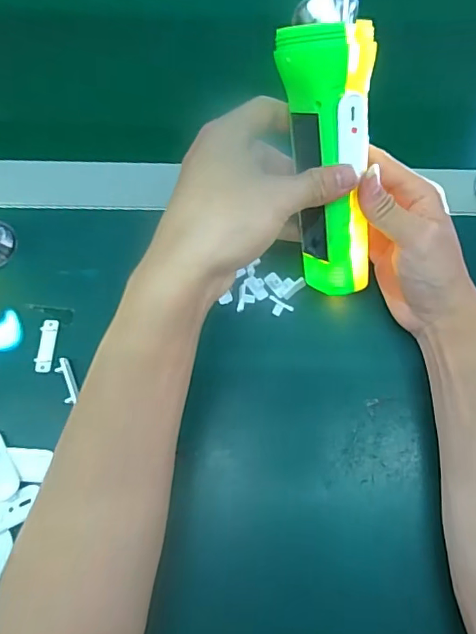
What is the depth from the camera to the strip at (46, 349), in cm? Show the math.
Edge pixels: (51, 319), (41, 373)
Real size parallel to the image plane ≈ 3.9 cm
Size in the image = √((51 - 41)² + (373 - 319)²) = 55 px
Focal length ≈ 490 px
Distance = focal length × real size / size in the image = 490 × 3.9 / 55 = 34.7 cm
